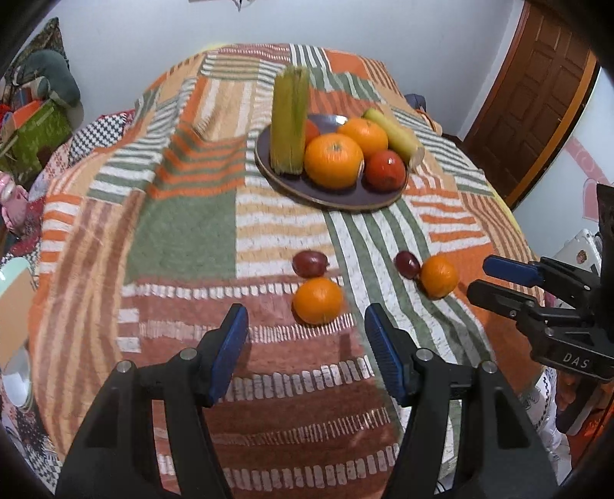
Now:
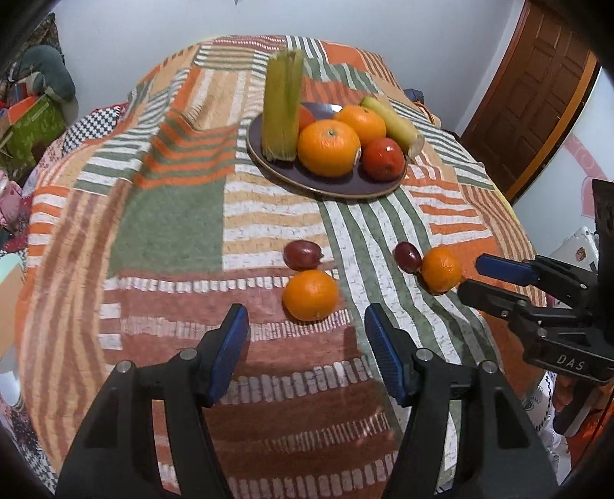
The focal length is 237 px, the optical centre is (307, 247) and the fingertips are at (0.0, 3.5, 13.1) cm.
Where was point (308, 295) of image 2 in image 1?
[316, 301]
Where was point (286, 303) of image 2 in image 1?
[295, 308]
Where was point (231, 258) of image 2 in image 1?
[244, 266]
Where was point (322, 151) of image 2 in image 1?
[327, 164]
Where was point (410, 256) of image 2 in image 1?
[410, 264]
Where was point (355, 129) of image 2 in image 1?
[358, 142]
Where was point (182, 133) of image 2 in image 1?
[192, 144]
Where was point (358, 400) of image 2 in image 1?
[362, 396]
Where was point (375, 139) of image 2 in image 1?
[377, 152]
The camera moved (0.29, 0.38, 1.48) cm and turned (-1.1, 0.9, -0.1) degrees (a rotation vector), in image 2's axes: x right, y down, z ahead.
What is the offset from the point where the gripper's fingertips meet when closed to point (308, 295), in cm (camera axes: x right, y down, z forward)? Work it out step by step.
In image 1: (316, 301)
Lens distortion: small
With the camera's turn undone = (316, 301) rotated by (1.1, -0.9, 0.1) degrees = (312, 296)
Disparity in x = 312 - 308 = 4 px, too small to triangulate
Depth ≈ 13.5 cm
Right of the camera = (x - centre x) · depth / focal length = (308 - 307) · 13.5 / 237 = 0.1 cm
Down from the camera = (y - centre y) · depth / focal length = (295 - 247) · 13.5 / 237 = 2.7 cm
Offset = (right, down, depth) - fingertips = (0.1, 2.7, 13.5) - (0.0, 3.5, 13.1) = (0.1, -0.8, 0.4) cm
Would closing now pinch that exact spot? maybe
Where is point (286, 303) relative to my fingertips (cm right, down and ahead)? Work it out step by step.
In image 1: (295, 308)
Lens distortion: small
With the camera's turn undone = (295, 308) rotated by (1.1, -0.9, 0.1) degrees = (291, 303)
Disparity in x = 291 - 286 = 5 px, too small to triangulate
Depth ≈ 14.1 cm
Right of the camera = (x - centre x) · depth / focal length = (286 - 307) · 14.1 / 237 = -1.2 cm
Down from the camera = (y - centre y) · depth / focal length = (303 - 247) · 14.1 / 237 = 3.3 cm
Offset = (right, down, depth) - fingertips = (-1.2, 3.3, 14.1) - (0.0, 3.5, 13.1) = (-1.2, -0.2, 1.0) cm
Would closing now pinch that exact spot? maybe
